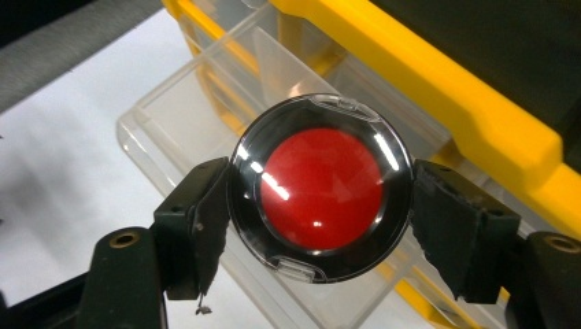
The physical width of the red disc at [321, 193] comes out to 3.4 cm.
